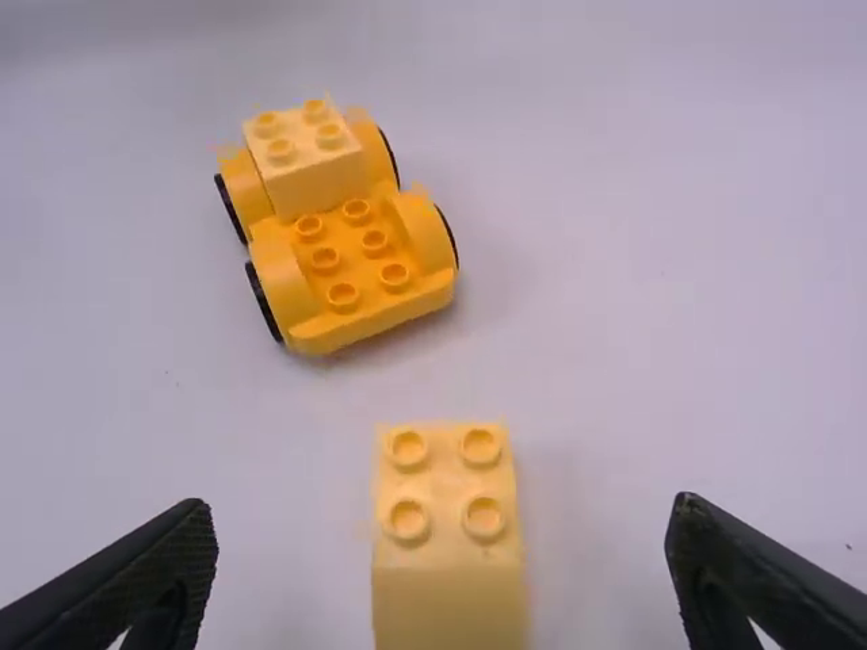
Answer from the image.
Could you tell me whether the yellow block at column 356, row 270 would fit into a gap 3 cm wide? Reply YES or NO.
NO

